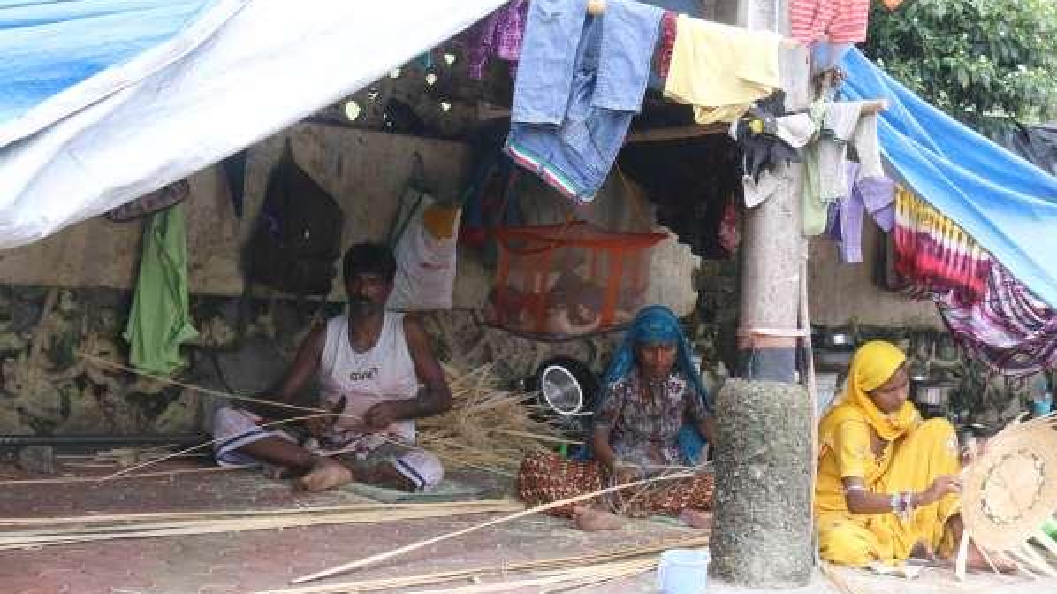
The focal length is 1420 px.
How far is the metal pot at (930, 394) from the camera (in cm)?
1011.7
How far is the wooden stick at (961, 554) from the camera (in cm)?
569.9
